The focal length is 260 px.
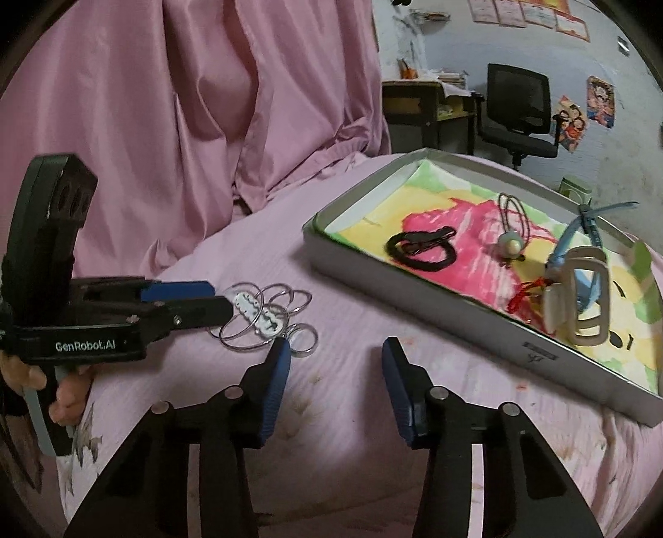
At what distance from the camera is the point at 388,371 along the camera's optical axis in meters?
0.103

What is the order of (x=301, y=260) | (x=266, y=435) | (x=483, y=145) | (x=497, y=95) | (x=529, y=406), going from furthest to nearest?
(x=483, y=145), (x=497, y=95), (x=301, y=260), (x=529, y=406), (x=266, y=435)

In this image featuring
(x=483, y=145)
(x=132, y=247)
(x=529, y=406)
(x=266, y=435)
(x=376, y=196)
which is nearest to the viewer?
(x=266, y=435)

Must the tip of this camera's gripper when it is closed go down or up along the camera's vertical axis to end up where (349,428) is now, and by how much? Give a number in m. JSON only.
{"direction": "down", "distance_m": 0.028}

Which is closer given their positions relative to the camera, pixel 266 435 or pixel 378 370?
pixel 266 435

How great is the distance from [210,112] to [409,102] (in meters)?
0.698

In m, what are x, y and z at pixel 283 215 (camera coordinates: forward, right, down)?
(0.254, -0.051, -0.066)

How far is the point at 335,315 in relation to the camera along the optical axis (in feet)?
0.496

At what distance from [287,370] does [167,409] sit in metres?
0.058

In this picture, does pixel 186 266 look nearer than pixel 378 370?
No

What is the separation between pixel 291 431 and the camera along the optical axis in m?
0.095

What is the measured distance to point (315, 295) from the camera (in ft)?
0.541

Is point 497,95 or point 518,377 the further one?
point 497,95

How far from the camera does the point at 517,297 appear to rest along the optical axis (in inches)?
5.27

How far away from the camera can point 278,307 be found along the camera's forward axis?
0.159 metres

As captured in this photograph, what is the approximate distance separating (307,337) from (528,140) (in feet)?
5.312

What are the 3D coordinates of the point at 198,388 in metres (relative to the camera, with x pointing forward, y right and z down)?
(0.109, -0.069, 0.057)

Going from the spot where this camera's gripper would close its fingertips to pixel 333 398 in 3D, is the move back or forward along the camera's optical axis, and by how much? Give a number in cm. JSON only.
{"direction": "back", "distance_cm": 2.1}

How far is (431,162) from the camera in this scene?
0.298m

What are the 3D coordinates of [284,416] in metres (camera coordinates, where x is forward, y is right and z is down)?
(0.101, -0.022, 0.061)

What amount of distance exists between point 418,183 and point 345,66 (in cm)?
70.2

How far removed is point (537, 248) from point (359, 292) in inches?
7.24

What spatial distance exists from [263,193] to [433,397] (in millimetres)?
579

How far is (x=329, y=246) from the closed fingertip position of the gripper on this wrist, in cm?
6.2

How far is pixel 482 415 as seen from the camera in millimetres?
65

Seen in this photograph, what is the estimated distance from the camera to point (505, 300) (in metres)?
0.147

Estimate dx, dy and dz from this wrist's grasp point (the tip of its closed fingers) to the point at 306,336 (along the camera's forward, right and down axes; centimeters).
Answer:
(1.0, -1.6, -0.5)
